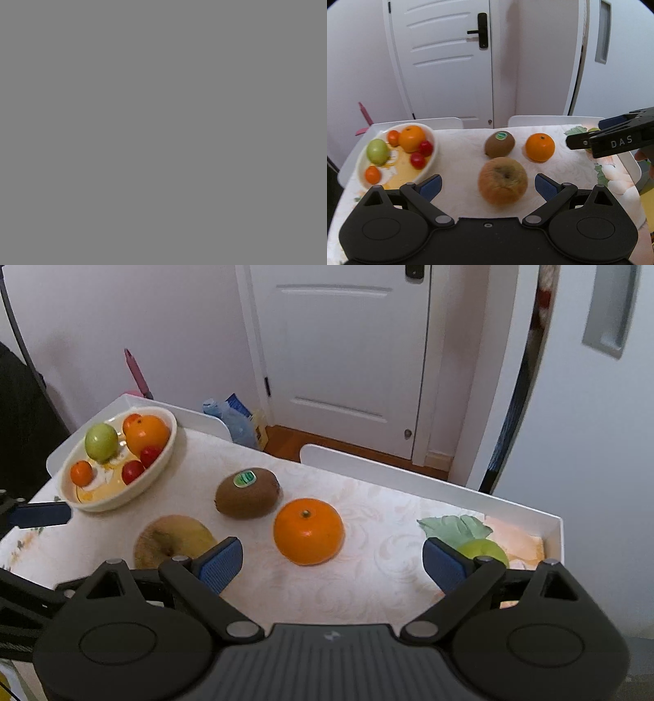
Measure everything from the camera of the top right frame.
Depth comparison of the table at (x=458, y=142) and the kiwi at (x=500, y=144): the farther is the table.
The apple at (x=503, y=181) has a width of 68 millimeters.
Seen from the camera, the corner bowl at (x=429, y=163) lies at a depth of 239 millimeters.
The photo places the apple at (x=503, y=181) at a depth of 186 millimeters.
